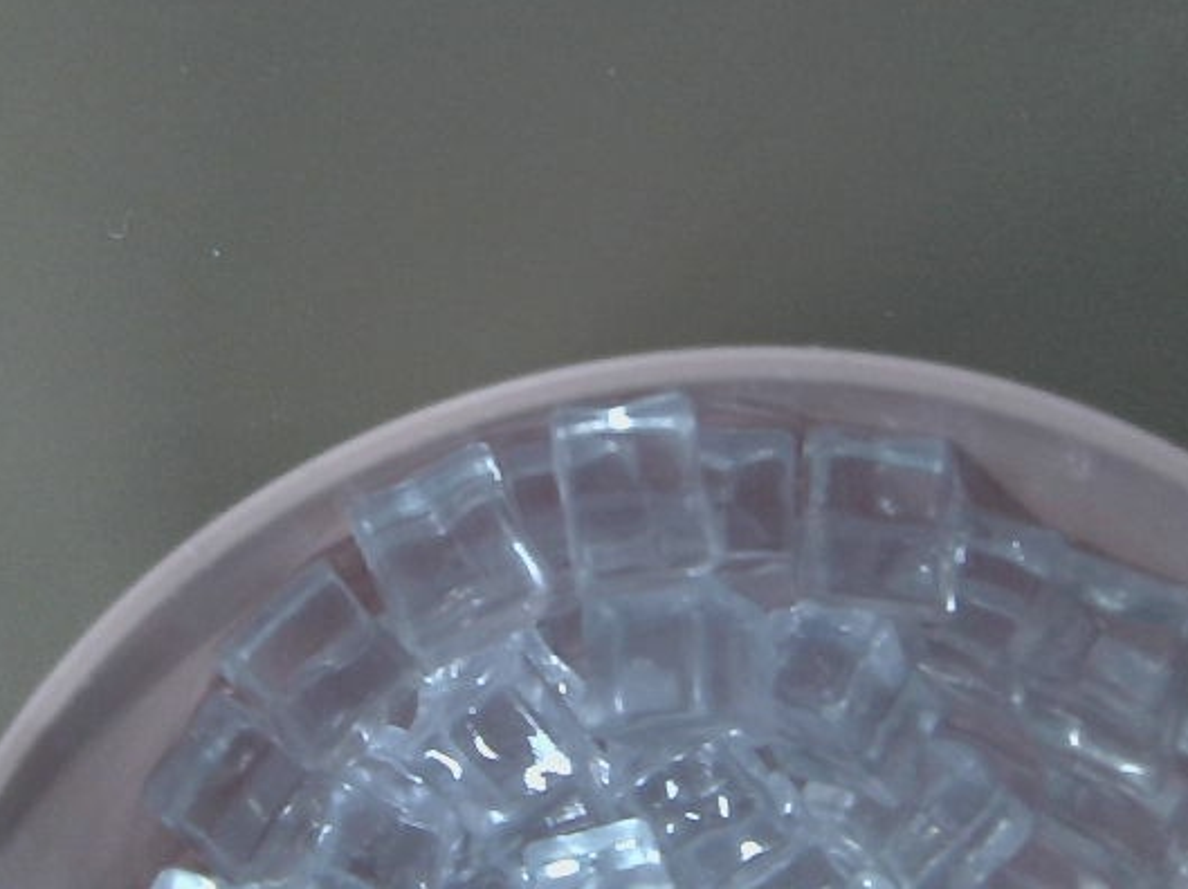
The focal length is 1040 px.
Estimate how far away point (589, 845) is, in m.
0.164
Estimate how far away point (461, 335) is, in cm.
20.7
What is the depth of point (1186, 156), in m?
0.205
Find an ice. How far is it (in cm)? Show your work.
Location: (459, 575)
Edges: (414, 475), (484, 643)
Size in pixels = sqrt((484 - 414)**2 + (643 - 475)**2) = 182 px
Actual size ~ 2.9 cm
Distance = focal length * actual size / size in pixels = 1040 * 2.9 / 182 = 16.6 cm
